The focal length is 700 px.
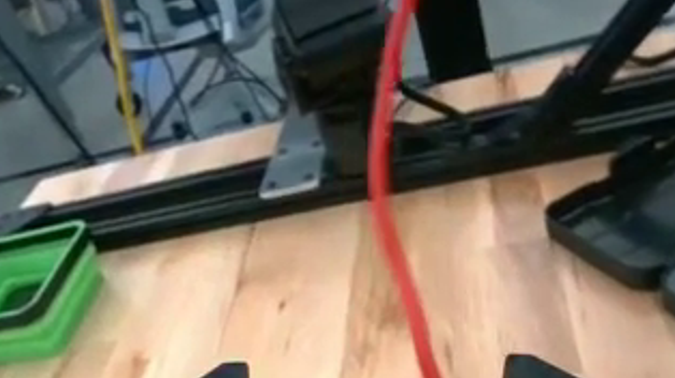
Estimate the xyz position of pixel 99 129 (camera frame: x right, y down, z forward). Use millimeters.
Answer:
(-1008, -245, 2974)

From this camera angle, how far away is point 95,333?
0.52 m

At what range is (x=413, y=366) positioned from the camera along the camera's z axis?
0.40 metres

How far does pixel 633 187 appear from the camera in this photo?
0.47 m

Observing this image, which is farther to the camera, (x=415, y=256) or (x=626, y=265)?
(x=415, y=256)

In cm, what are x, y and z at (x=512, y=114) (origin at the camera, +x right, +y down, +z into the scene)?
(13.8, -5.7, 56.5)

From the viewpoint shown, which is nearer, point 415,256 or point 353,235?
point 415,256

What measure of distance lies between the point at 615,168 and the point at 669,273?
0.11 meters

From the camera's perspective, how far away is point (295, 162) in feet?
1.99

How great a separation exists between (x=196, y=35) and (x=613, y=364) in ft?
7.00

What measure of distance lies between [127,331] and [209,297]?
0.218 feet

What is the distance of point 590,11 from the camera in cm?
263.5

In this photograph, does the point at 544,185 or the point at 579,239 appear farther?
the point at 544,185

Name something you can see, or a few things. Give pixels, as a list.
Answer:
- red cord (394, 250)

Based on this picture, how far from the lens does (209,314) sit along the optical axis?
1.638ft

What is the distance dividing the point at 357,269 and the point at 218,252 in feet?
0.45

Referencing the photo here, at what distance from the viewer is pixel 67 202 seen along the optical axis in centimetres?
67.8

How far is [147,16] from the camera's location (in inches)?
91.84
